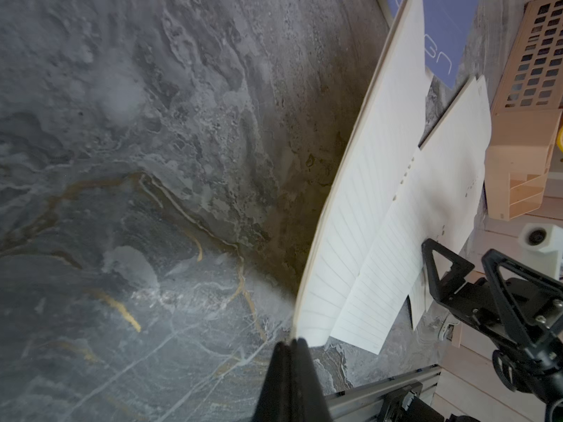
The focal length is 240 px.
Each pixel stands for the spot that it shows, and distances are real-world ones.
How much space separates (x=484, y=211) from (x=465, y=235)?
20.7cm

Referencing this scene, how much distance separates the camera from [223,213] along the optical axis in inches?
5.14

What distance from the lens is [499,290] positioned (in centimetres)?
20.7

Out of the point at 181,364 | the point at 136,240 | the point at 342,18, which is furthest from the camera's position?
the point at 342,18

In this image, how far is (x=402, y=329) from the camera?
353mm

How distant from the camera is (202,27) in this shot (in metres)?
0.108

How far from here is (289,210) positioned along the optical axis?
16.1 cm

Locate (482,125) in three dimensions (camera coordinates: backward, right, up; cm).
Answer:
(-37.4, 32.8, 13.1)

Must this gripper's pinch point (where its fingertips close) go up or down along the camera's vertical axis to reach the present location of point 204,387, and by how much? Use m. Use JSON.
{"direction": "down", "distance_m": 0.048}

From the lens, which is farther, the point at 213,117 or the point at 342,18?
the point at 342,18

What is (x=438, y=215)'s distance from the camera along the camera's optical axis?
1.085 ft

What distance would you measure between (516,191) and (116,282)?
0.742 m

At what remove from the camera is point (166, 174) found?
0.360 ft

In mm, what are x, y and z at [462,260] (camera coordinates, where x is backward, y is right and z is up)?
(-311, 248, -63)

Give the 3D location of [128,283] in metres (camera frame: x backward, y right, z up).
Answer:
(-0.108, -0.068, -0.031)

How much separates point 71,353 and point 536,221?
3.077 ft

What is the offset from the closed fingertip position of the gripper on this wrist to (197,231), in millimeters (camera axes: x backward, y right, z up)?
(-29, -47, 42)

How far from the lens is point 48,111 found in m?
0.083

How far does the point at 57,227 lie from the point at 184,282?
0.181 ft

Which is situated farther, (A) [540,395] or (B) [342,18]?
(A) [540,395]

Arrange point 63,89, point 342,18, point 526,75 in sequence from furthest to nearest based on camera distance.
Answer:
point 526,75, point 342,18, point 63,89

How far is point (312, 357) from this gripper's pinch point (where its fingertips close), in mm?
142

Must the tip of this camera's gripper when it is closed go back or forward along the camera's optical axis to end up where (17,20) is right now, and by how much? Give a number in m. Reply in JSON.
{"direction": "back", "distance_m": 0.018}

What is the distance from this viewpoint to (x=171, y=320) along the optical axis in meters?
0.123

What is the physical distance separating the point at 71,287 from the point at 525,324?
1.081 feet

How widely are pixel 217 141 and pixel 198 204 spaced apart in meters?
0.031

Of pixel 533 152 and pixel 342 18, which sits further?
pixel 533 152
